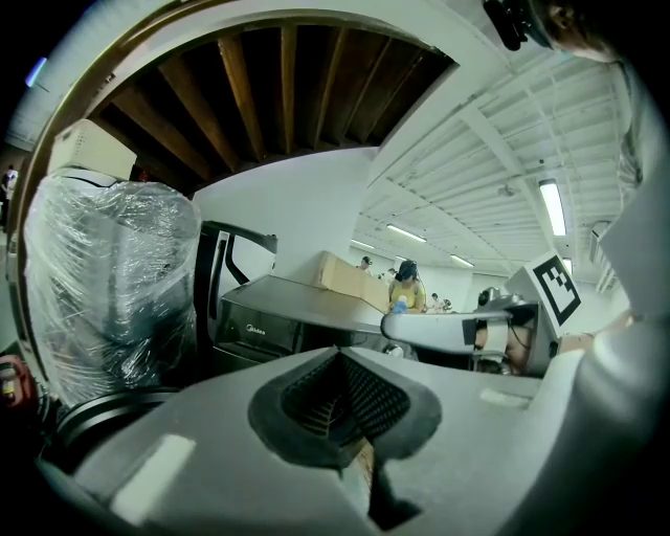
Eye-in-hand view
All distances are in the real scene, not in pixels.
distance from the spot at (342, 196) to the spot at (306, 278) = 3.0 feet
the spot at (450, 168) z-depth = 4.8 feet
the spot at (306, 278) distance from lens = 5.0 feet
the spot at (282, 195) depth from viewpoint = 4.4 feet
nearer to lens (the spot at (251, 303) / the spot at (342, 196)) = the spot at (251, 303)
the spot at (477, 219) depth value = 7.1 feet
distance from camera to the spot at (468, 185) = 5.2 feet
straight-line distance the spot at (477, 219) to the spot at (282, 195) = 10.2 feet
